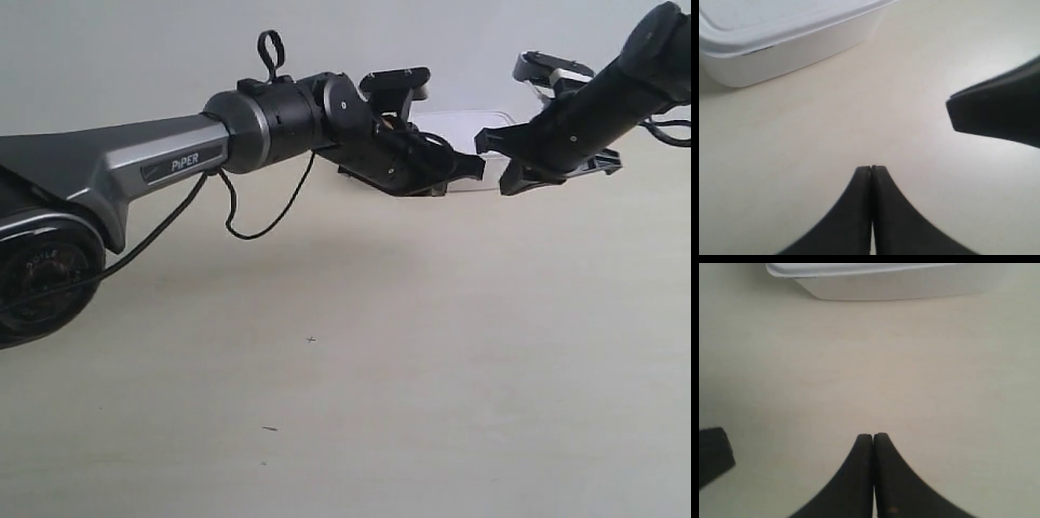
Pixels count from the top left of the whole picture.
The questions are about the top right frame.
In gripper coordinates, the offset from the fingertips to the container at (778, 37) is 66 millimetres left, 58 millimetres up and 98 millimetres forward.
